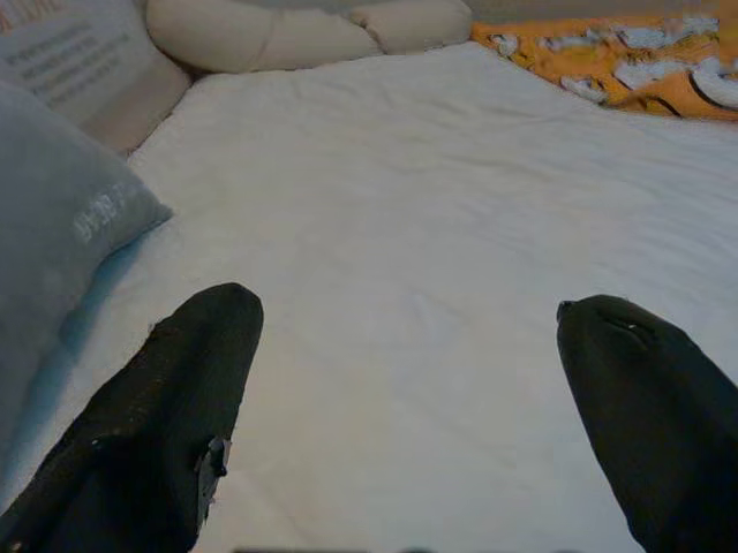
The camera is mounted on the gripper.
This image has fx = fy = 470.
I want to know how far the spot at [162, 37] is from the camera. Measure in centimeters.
Around 107.1 centimeters.
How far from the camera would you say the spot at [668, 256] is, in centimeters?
Estimated at 44.4 centimeters.
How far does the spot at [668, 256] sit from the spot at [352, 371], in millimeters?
Somewhere around 317 millimeters.
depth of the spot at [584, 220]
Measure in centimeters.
Depth: 50.4 centimeters.
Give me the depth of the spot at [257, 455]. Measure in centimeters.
It's roughly 31.9 centimeters from the lens.
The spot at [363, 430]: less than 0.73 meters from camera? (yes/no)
yes
